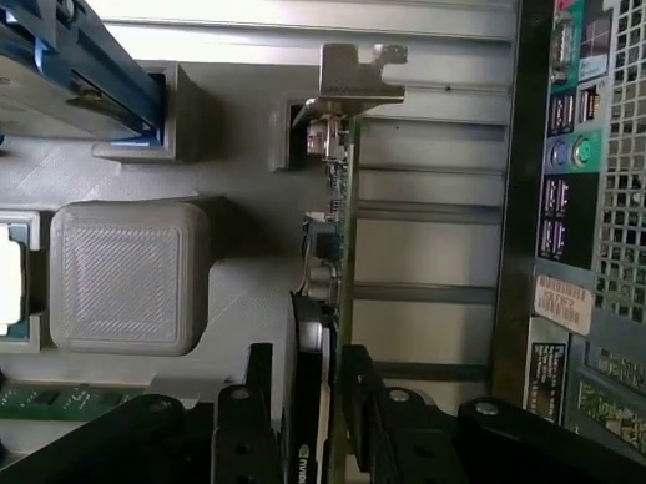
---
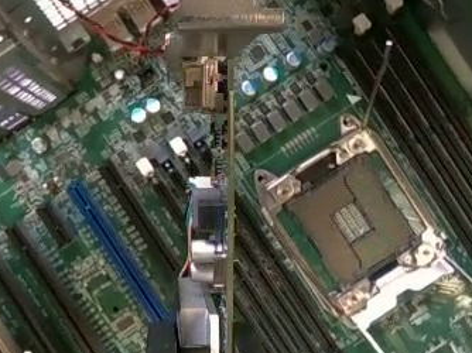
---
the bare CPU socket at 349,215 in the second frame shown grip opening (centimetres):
4.8
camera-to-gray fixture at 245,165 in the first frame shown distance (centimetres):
22.8
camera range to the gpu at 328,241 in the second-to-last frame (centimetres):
16.0
